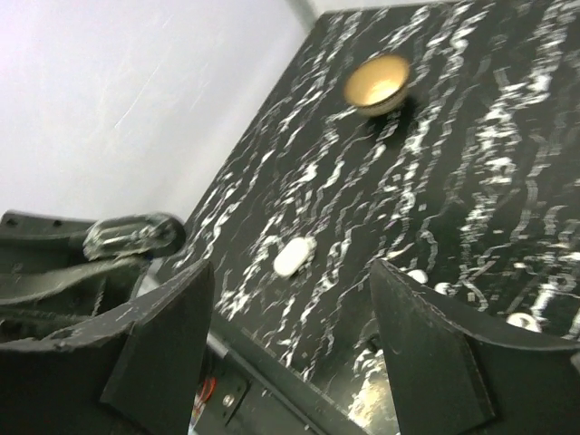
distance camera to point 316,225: 58.8 centimeters
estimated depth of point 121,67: 63.1 centimeters
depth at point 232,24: 74.9 centimeters
